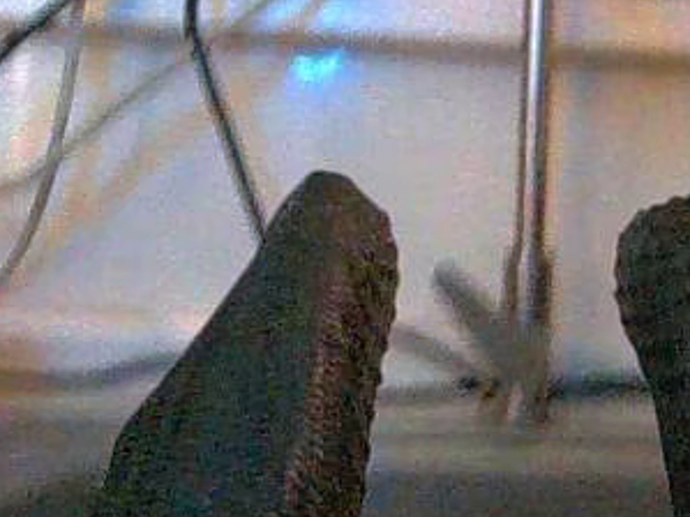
(1) What is the distance between the camera and the point at (308, 386)? Answer in a sentence.
Solution: It's about 6.8 cm away.
(2) If I'm looking through this camera, how far away is the point at (444, 285)? Tell me briefly.
Solution: 45.4 cm.
(3) Need depth of the point at (388, 125) from the camera. Answer in a sentence.
Solution: Its depth is about 52.8 cm.
(4) is the point at (190, 444) nearer to camera compared to the point at (315, 144)
Return a boolean.
Solution: true
(5) Please compute the straight-line distance between the point at (432, 377) and the point at (190, 444). Tell me briefly.
Solution: Looks like 46.1 cm.
(6) Compute the depth of the point at (432, 377) in camera coordinates. Tell me briefly.
Solution: 52.1 cm or so.
(7) Tell me the distance between the point at (444, 285) and the point at (315, 144). Tell me briefly.
Solution: Straight line: 12.7 cm.
